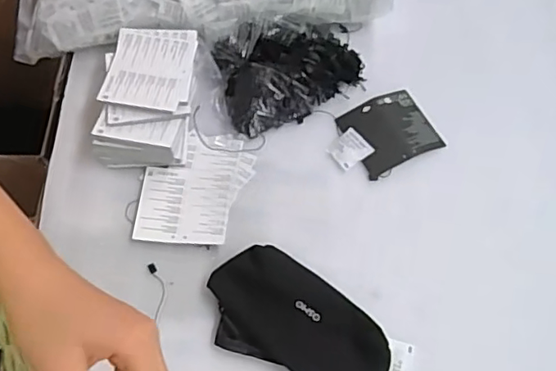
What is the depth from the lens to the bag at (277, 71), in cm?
65.2
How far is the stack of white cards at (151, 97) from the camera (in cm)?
63.0
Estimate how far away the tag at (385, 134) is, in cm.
63.3
